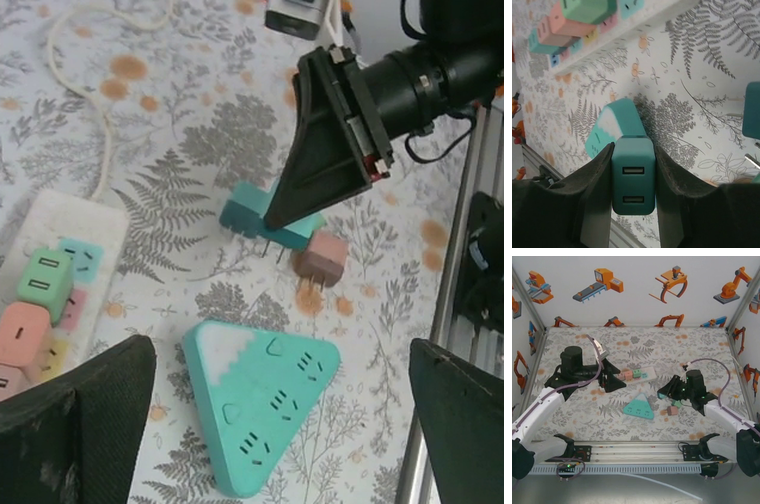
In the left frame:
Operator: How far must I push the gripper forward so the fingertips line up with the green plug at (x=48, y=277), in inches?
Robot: approximately 4.9 in
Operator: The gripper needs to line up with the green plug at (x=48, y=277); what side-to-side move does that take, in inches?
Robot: left 6.2 in
